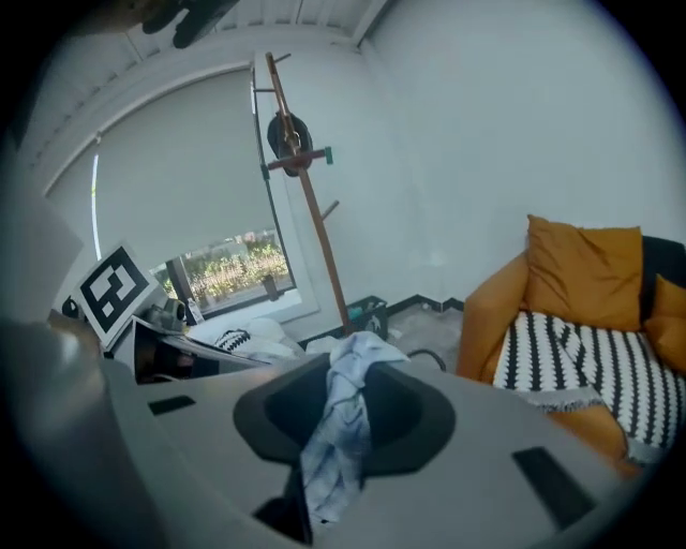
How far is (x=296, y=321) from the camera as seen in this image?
1032 millimetres

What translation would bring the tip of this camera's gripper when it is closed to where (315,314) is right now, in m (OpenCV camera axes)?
(-0.197, 0.194, 0.965)

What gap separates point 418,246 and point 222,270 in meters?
1.563

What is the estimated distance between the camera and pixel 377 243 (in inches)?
44.43

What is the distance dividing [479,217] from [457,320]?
2.328 ft

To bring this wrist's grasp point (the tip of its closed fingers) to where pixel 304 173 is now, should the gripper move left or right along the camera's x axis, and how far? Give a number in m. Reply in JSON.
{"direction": "left", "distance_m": 0.134}

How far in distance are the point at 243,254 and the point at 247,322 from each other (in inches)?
22.72

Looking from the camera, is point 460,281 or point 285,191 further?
point 460,281

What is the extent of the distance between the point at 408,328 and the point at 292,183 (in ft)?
4.031

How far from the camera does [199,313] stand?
0.965 m

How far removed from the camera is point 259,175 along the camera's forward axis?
96.3cm

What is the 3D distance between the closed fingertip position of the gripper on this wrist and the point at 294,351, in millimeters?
616

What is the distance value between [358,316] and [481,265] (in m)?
0.826

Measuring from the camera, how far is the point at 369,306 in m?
0.981

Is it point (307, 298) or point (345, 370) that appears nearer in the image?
point (345, 370)

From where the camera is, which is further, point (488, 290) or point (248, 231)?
point (248, 231)

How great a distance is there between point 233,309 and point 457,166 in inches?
72.55

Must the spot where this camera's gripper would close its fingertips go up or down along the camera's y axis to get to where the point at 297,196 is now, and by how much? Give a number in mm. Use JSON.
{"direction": "up", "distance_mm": 548}

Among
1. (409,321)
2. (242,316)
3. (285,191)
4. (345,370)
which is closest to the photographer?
(345,370)

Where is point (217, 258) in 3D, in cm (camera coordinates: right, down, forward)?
(-98.8, -14.8, 105.2)

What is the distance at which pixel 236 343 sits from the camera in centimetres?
61.5

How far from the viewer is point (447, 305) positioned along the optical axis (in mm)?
1145

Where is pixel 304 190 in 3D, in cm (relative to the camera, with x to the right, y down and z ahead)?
(-14.1, -30.3, 51.0)

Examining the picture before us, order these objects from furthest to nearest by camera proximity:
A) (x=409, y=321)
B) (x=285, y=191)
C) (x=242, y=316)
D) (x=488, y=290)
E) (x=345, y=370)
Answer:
(x=409, y=321), (x=242, y=316), (x=285, y=191), (x=488, y=290), (x=345, y=370)

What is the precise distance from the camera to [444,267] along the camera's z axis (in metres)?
1.086

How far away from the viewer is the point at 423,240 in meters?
1.176

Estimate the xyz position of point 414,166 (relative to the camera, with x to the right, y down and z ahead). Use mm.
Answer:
(504, -823, 1009)
